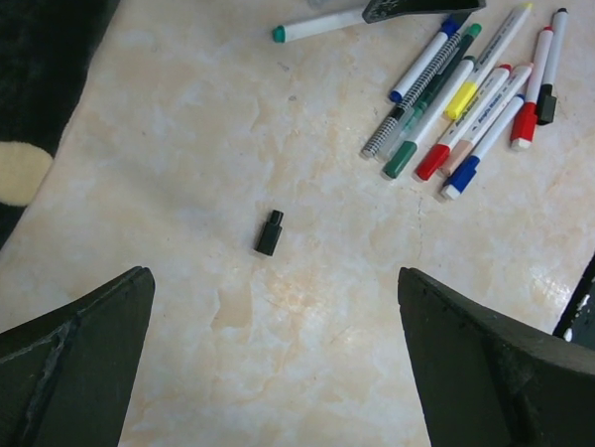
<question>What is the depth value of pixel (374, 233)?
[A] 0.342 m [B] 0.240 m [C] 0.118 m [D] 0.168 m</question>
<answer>A</answer>
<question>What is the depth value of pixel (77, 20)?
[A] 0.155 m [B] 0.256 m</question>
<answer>B</answer>
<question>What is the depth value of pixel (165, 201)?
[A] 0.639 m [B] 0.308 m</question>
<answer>B</answer>
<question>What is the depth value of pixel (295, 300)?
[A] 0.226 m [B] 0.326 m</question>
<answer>B</answer>
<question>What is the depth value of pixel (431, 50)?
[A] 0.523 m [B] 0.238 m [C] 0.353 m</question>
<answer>C</answer>
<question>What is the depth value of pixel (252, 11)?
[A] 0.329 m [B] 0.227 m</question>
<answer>A</answer>
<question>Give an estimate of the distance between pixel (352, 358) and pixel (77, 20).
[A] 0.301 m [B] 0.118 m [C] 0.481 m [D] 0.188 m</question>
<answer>A</answer>
